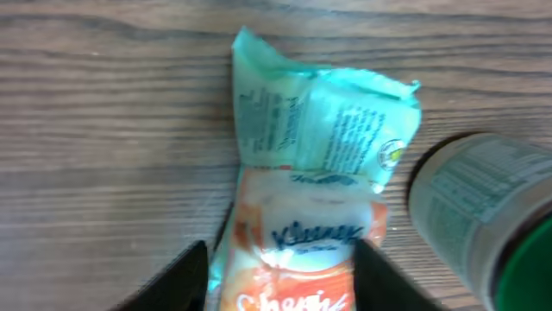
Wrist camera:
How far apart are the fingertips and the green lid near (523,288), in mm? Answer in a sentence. From the fingertips, the distance to the green lid near (523,288) comes to 77 millimetres.
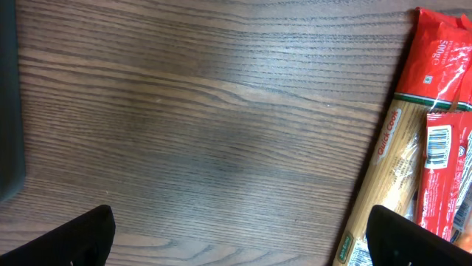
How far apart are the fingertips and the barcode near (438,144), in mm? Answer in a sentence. From the fingertips, the distance to the barcode near (438,144) comes to 171 millimetres.
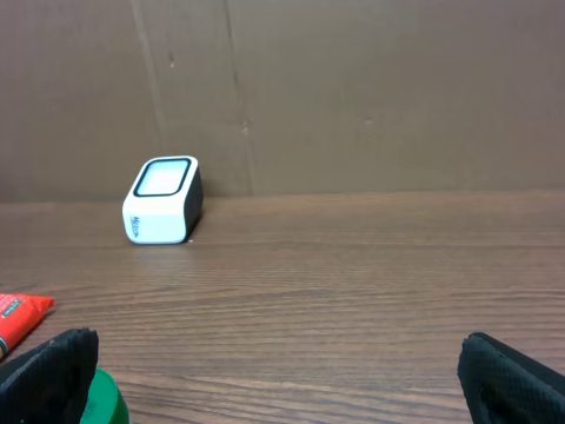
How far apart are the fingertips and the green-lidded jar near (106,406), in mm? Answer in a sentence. From the fingertips, the distance to the green-lidded jar near (106,406) comes to 158 millimetres.
